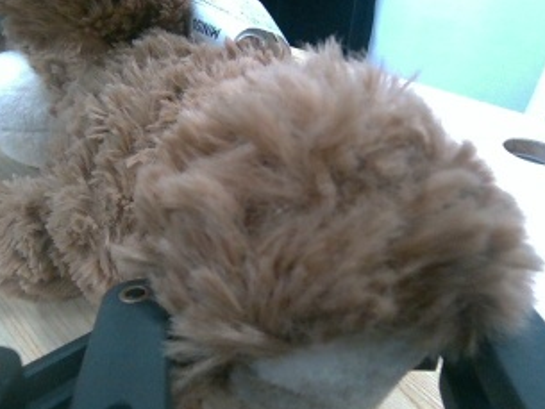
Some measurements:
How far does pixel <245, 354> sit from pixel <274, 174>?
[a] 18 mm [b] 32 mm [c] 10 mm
[b]
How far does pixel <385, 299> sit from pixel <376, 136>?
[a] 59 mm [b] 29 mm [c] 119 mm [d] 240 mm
[b]
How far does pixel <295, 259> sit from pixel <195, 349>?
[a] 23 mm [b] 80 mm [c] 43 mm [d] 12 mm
[a]
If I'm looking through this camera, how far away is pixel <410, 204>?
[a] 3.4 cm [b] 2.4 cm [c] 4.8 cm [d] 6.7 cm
[d]
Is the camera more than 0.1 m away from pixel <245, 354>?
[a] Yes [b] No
[b]
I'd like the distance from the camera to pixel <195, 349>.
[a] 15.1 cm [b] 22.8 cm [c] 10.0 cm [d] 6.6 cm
[d]
